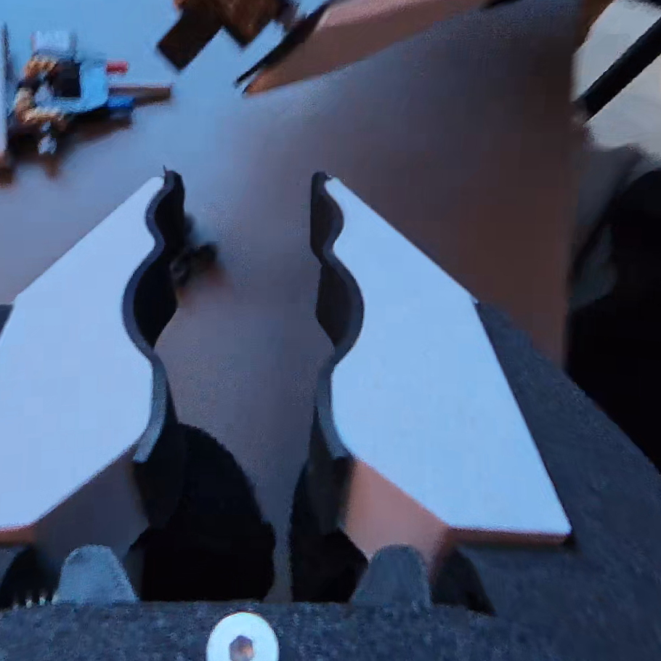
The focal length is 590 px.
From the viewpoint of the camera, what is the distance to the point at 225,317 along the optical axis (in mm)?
177

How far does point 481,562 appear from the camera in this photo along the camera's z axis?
6.7 centimetres

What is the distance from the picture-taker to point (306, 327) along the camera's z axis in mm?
183

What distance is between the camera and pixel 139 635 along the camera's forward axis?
0.053 meters

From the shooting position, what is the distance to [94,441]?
7.1 centimetres

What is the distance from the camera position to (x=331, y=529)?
16.2 cm

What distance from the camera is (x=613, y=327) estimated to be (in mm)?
316

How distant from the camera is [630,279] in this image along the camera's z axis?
0.337 metres

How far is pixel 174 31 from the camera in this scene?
0.121m
